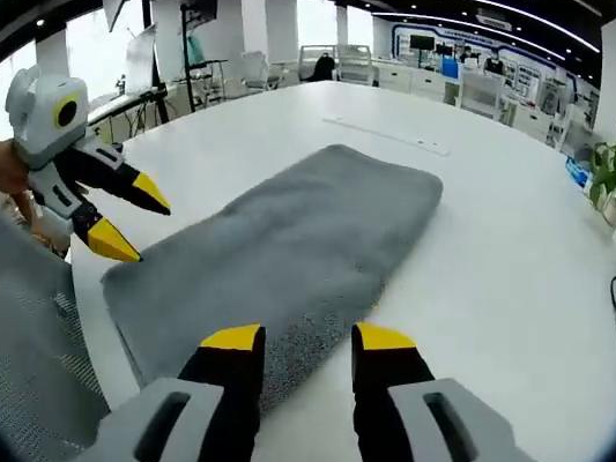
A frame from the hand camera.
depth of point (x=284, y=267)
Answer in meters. 0.208m
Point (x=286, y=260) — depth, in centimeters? 21.4cm
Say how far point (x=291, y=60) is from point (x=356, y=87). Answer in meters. 3.798m
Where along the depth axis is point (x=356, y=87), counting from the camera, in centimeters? 91.4cm
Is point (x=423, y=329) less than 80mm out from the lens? no
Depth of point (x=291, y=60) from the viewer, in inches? 146.2in
